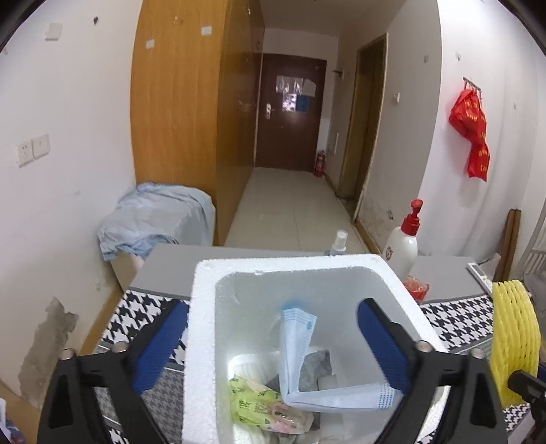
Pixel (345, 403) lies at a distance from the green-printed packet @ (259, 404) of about 8.3 cm.
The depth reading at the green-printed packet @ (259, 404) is 15.2 cm.
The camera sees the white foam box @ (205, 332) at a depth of 12.0 cm.
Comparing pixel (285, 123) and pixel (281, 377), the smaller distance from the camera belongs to pixel (281, 377).
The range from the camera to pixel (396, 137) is 145.1 cm.
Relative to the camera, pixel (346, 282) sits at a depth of 19.4 cm.
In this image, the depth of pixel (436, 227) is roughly 129.2 cm.
